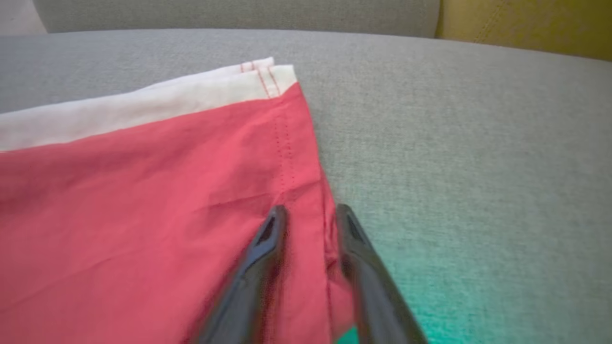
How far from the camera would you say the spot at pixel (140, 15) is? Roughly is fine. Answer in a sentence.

Seen from the camera, the spot at pixel (140, 15) lies at a depth of 12in.

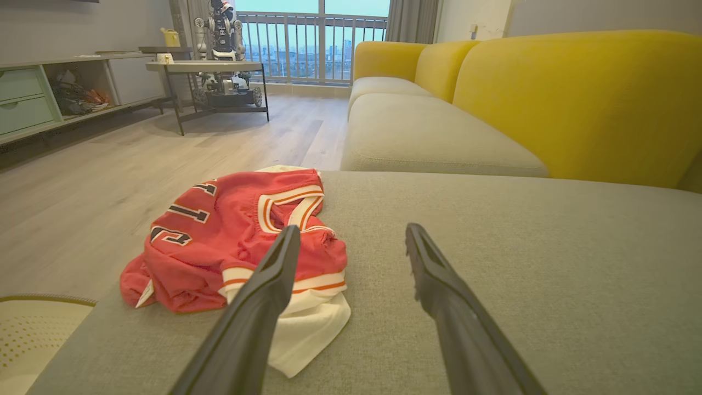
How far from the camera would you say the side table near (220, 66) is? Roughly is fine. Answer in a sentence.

Seen from the camera, the side table near (220, 66) lies at a depth of 72in.

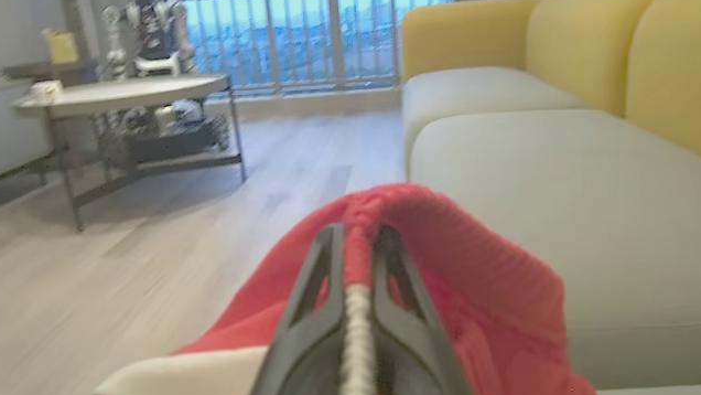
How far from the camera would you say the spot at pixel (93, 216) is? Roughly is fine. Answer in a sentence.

Seen from the camera, the spot at pixel (93, 216) lies at a depth of 84in.

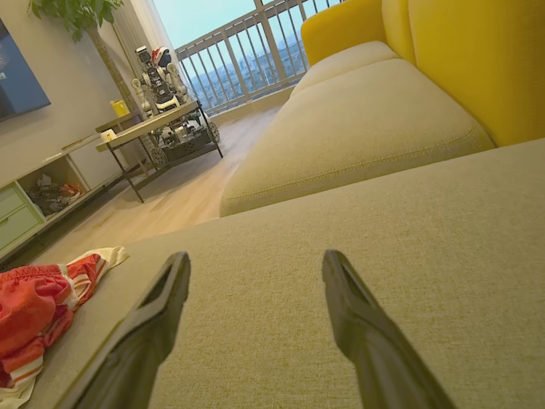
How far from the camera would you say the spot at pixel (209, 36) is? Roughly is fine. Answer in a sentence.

Seen from the camera, the spot at pixel (209, 36) lies at a depth of 159in.

